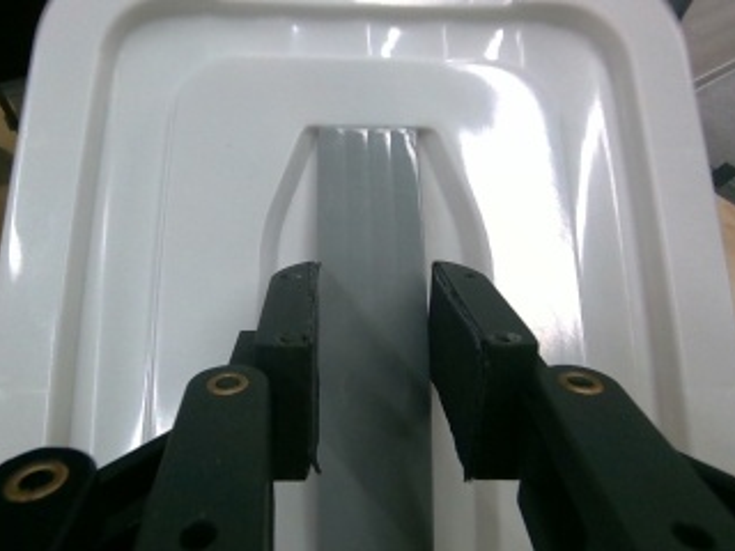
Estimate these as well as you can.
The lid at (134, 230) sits 14.0 cm from the camera.
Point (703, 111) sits 163.3 cm from the camera.
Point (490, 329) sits 7.9 cm from the camera.
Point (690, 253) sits 13.3 cm from the camera.
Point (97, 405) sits 11.5 cm from the camera.
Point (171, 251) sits 14.1 cm from the camera.
